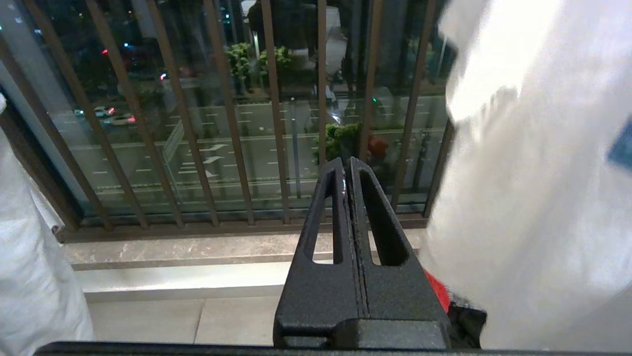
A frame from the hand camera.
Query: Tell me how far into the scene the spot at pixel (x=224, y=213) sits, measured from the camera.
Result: about 119.2 centimetres
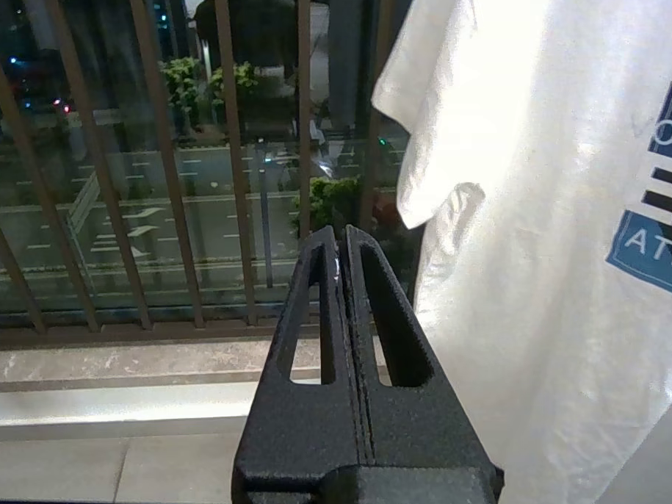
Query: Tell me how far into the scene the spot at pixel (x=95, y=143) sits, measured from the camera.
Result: about 87.6 centimetres
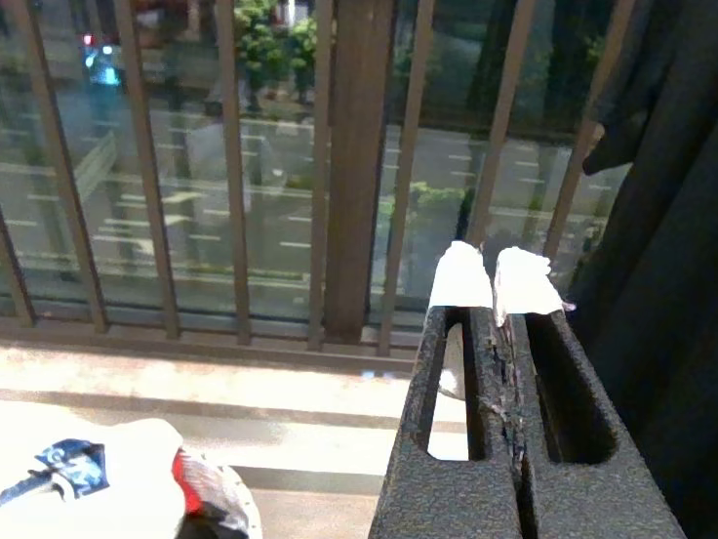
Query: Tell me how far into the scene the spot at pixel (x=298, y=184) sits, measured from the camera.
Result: about 102.7 centimetres
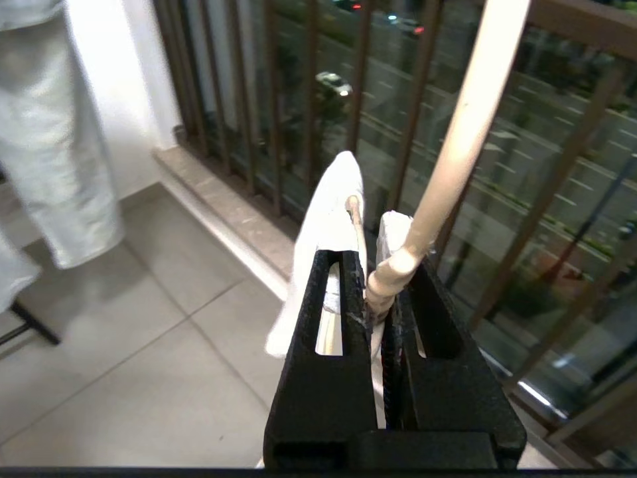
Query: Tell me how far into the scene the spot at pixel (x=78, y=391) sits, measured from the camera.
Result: about 134.7 centimetres
